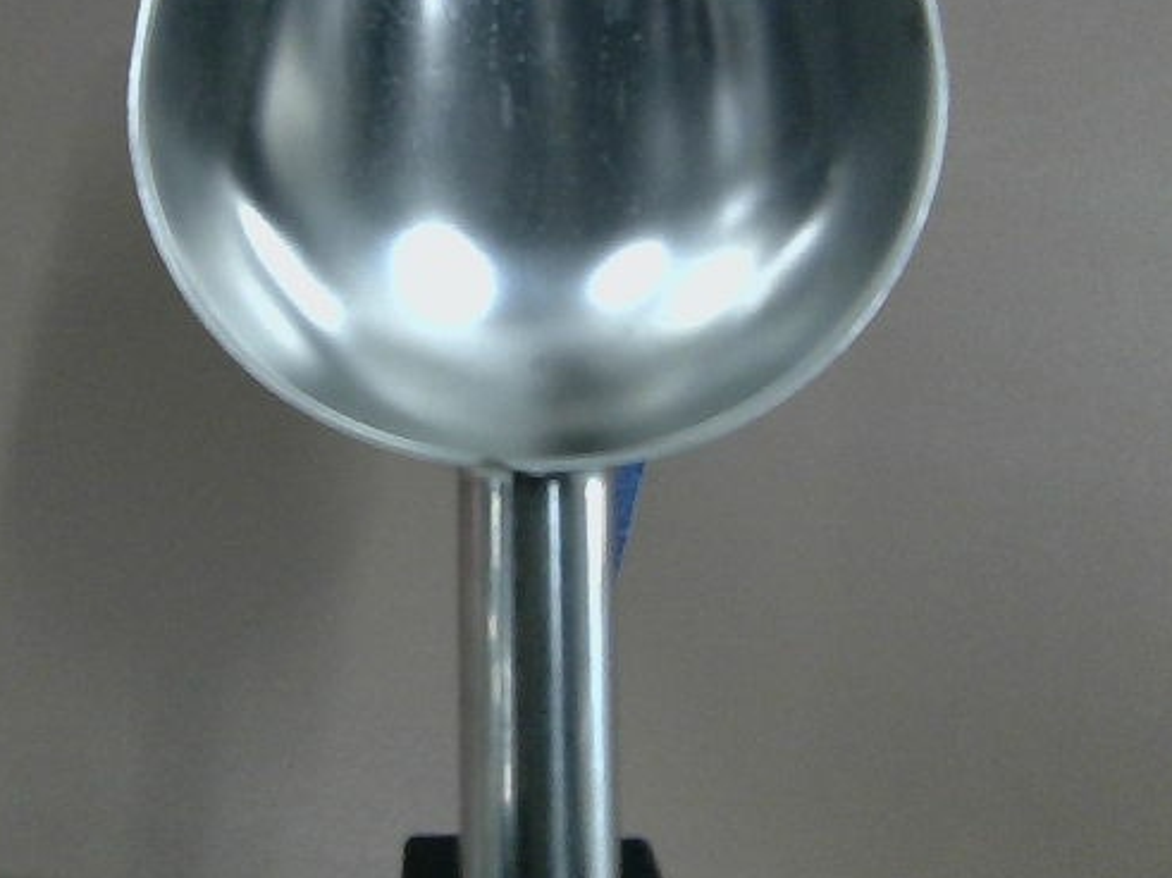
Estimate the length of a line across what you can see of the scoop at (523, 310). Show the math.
Actual size ≈ 8.6 cm
Opposite edges: (196, 310), (874, 310)
Size in the image = 874 - 196 = 678 px
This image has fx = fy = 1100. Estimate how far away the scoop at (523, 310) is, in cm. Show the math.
Distance = focal length · actual size / size in the image = 1100 · 8.6 / 678 = 14.0 cm
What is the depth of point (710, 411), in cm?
13.7
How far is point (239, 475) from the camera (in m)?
0.304
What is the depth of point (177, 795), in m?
0.309
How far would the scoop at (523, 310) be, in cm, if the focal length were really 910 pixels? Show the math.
Distance = focal length · actual size / size in the image = 910 · 8.6 / 678 = 11.5 cm
